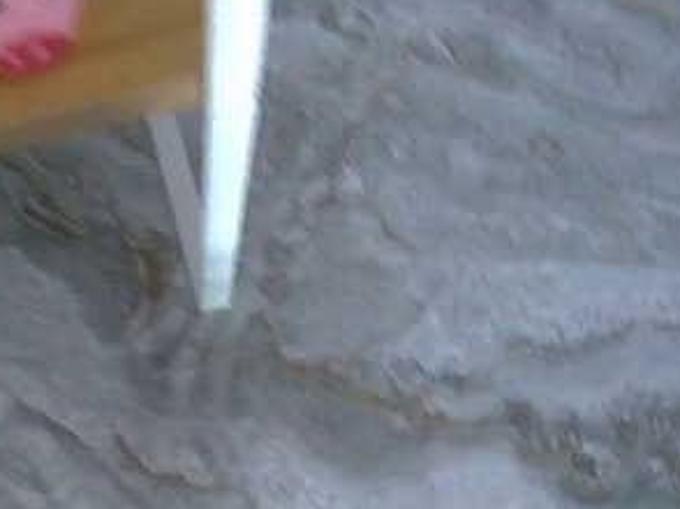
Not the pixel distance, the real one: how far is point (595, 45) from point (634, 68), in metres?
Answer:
0.020 m
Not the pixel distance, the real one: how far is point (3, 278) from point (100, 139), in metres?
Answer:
0.074 m
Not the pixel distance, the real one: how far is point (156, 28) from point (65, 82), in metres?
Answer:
0.025 m
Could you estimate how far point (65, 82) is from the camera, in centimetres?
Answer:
20.3 cm
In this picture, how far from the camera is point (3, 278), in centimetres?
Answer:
34.8 cm
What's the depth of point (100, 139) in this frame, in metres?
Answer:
0.379 m
